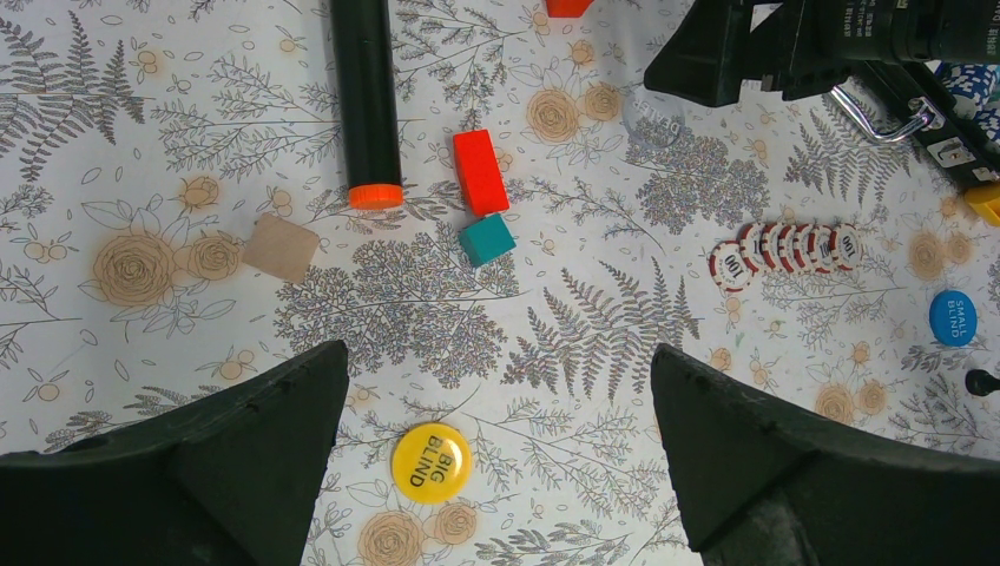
- Can you tell me the distance from the gripper's fingers to the yellow BIG BLIND button (m)?
- Around 0.195 m, I'd say.
- sideways offset the red block at (477, 168) vs gripper
Measure in m.
- Maybe 0.014 m to the left.
- left/right distance from the fingertips to the teal block at (484, 238)
Measure in m.
- Best guess: 0.009 m to the left.
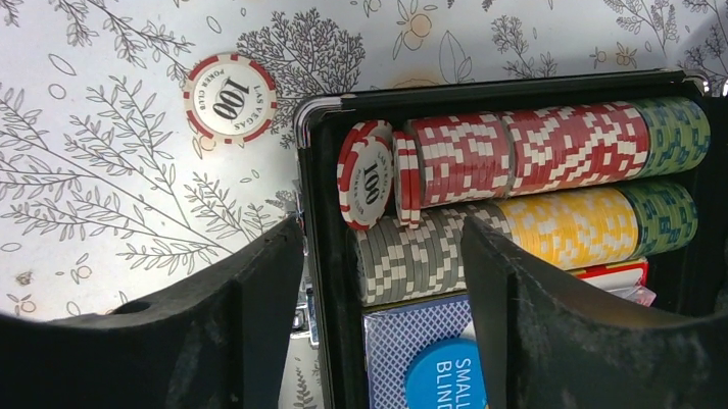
- Can you tell me the distance from the gripper's fingers to the blue button (m)?
- Around 0.123 m, I'd say.
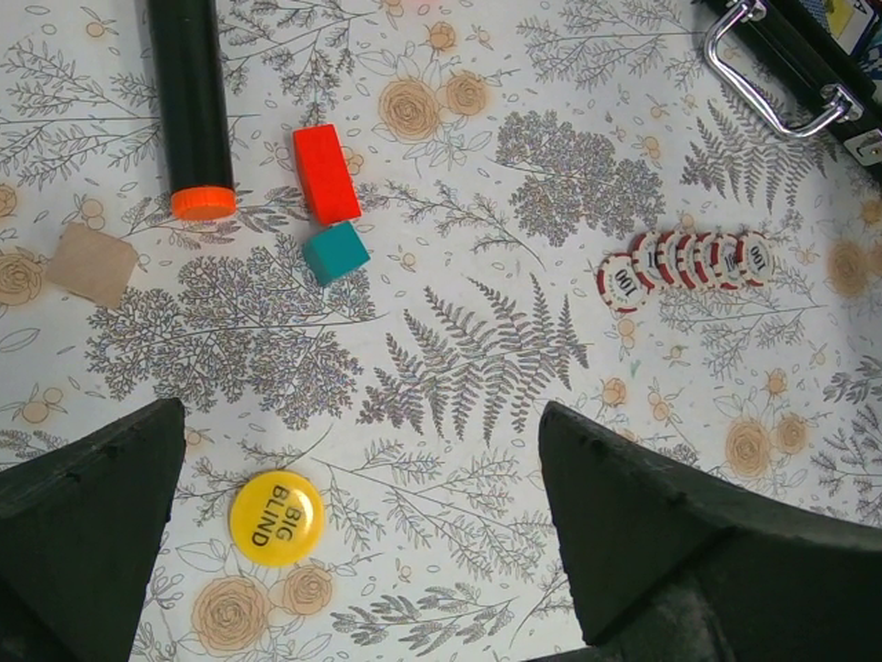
- Can you tell me the distance from the gripper's fingers to the small tan square (m)?
- Around 0.189 m, I'd say.
